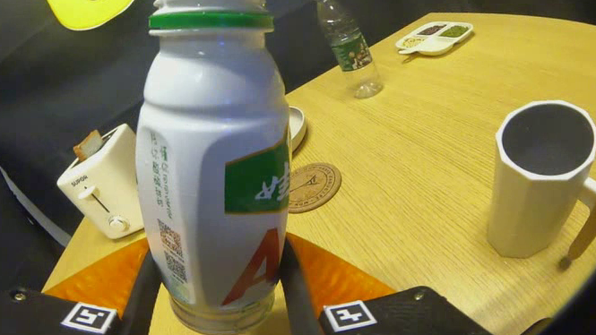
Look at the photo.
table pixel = x=432, y=210
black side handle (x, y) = no black side handle visible
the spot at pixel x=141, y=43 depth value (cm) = 59.7
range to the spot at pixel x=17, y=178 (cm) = 58.2
